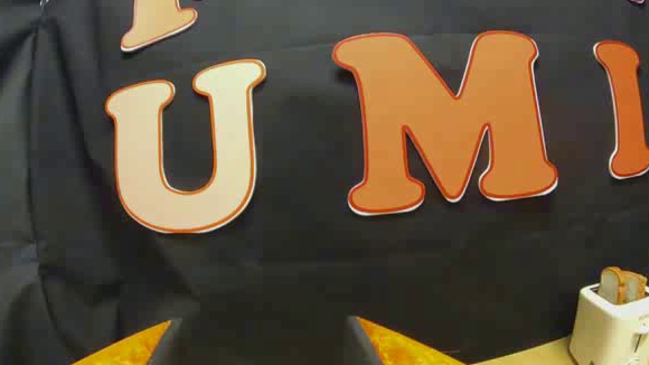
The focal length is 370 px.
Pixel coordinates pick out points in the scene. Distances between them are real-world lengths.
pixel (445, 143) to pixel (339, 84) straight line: 8 inches.
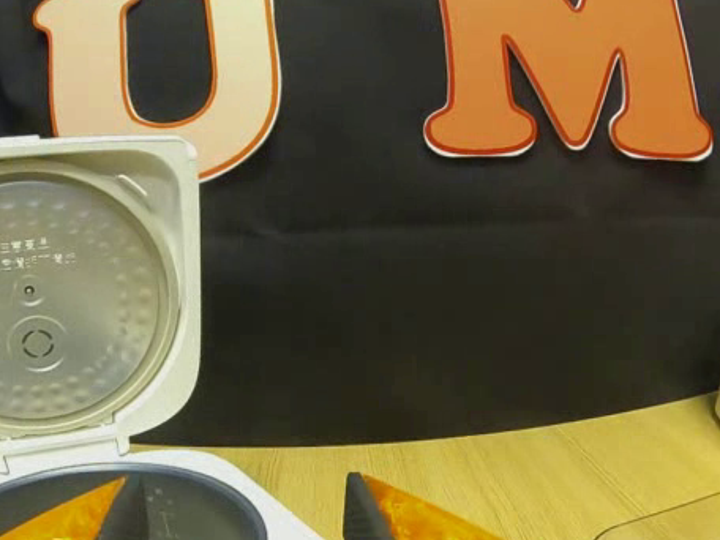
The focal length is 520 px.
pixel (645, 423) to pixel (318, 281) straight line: 21 inches.
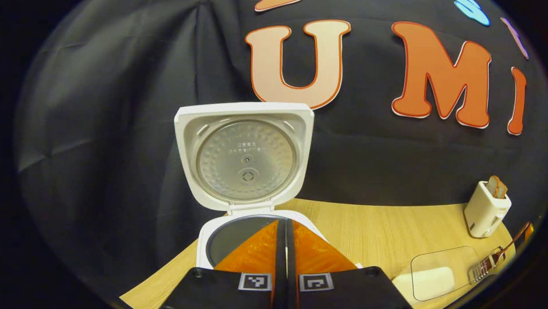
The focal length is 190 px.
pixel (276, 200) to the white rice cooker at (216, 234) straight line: 6 inches.
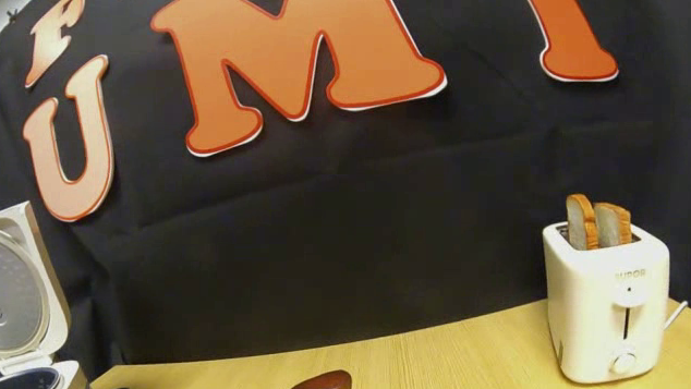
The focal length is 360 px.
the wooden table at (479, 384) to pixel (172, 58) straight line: 27 inches.
